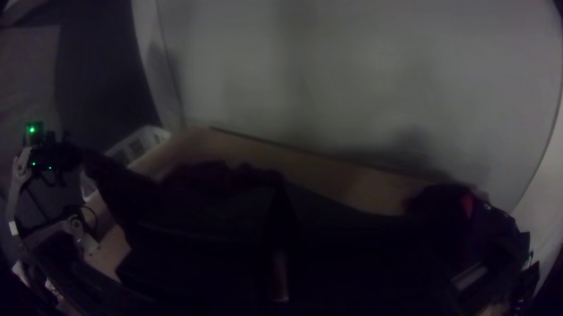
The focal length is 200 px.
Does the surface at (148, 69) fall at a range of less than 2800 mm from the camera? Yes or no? yes
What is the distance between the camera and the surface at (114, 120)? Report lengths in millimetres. 1341 mm
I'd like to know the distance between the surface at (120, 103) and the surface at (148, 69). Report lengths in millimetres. 442 mm
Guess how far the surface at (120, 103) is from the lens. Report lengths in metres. 1.359 m
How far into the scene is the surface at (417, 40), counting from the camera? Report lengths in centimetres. 38.5 cm
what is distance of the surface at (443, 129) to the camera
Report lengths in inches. 17.7 in
